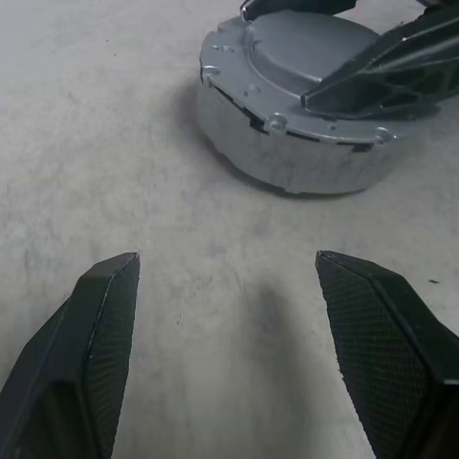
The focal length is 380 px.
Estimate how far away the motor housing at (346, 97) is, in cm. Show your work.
Actual span: about 8.4 cm
Edges: (197, 97), (449, 97)
Apparent span = 449 - 197 = 252 px
Distance = focal length * actual span / apparent span = 380 * 8.4 / 252 = 12.7 cm
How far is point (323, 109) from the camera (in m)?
0.121
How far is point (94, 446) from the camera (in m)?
0.065
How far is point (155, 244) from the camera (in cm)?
12.6
